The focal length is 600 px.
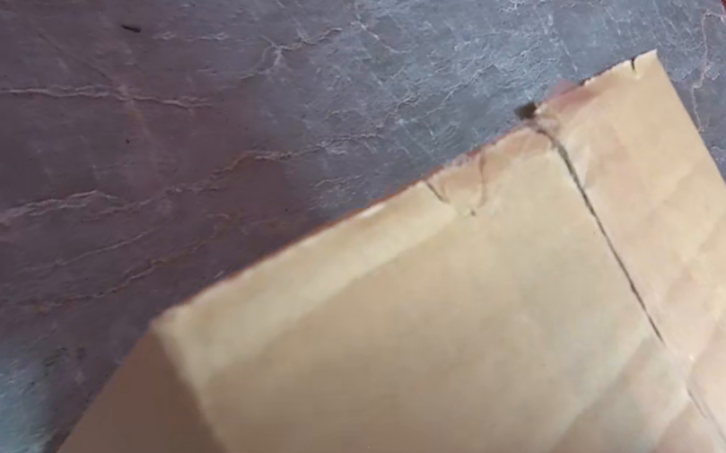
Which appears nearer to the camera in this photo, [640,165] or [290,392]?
[290,392]

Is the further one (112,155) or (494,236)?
(112,155)

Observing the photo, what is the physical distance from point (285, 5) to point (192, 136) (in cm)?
8.5

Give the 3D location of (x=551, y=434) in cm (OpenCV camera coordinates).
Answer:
(3.5, 3.6, 10.6)

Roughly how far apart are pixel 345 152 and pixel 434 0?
12.4cm

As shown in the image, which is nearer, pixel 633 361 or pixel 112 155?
pixel 633 361

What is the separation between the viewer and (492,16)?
0.381 m

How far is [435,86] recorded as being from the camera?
13.32 inches

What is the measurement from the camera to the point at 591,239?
0.127 metres

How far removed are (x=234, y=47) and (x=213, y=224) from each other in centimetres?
8.0

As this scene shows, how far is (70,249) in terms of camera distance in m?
0.236

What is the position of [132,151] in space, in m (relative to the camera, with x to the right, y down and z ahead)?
(-0.082, -0.026, 0.258)

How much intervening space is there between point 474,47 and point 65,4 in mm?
203

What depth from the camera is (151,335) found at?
88 millimetres

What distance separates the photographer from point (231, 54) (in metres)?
0.290

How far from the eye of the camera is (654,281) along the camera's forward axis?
0.436ft

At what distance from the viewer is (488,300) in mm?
109

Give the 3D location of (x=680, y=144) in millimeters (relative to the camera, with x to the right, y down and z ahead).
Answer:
(90, -22, 157)

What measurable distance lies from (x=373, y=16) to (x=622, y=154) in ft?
0.720

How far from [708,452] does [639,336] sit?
0.030m

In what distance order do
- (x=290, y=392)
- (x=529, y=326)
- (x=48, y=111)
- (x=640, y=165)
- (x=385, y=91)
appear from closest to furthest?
(x=290, y=392), (x=529, y=326), (x=640, y=165), (x=48, y=111), (x=385, y=91)

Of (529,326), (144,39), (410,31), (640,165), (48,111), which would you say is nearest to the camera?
(529,326)

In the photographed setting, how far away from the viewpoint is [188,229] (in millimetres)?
255
